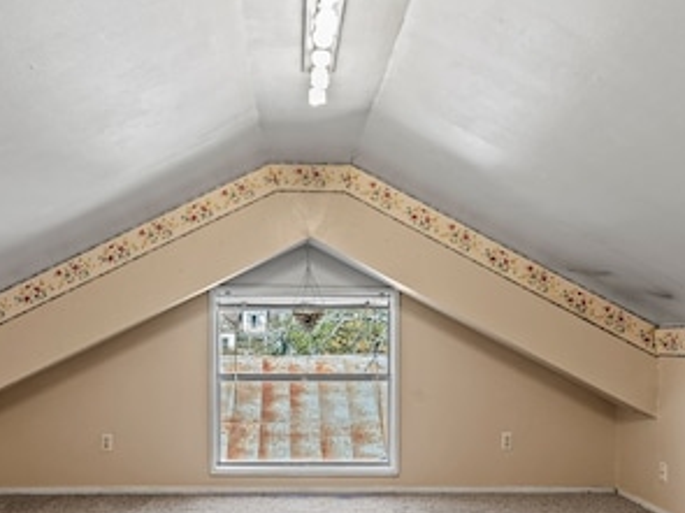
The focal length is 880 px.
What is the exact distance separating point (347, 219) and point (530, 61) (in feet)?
8.90

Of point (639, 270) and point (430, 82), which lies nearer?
point (430, 82)

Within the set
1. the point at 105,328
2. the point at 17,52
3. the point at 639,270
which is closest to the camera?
the point at 17,52

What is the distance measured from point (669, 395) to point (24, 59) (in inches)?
164

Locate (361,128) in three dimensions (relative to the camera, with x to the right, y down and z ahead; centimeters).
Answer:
(9, -61, 430)

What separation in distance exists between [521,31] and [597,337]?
323 centimetres

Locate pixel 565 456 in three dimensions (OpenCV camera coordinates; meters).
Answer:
(1.48, 1.34, 5.80)

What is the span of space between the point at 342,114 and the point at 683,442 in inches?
106

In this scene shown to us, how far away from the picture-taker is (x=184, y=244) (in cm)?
516

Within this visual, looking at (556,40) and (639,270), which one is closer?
(556,40)

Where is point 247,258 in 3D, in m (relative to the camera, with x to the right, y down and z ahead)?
(-0.56, 0.02, 5.17)

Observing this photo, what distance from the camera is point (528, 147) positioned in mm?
3292

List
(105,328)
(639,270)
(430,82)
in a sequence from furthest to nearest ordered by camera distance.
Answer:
(105,328)
(639,270)
(430,82)

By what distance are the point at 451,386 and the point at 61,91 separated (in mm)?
3850

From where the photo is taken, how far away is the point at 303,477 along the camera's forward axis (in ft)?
18.9

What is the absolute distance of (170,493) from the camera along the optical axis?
18.5 ft

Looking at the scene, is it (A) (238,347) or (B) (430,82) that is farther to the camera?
(A) (238,347)

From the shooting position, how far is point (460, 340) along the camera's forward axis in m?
5.86

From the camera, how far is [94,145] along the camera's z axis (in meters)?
3.22

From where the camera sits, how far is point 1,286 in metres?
5.07

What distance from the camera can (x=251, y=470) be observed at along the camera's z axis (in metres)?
5.74

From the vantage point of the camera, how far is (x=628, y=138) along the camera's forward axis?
9.13 ft

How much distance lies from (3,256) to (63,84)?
2105 mm
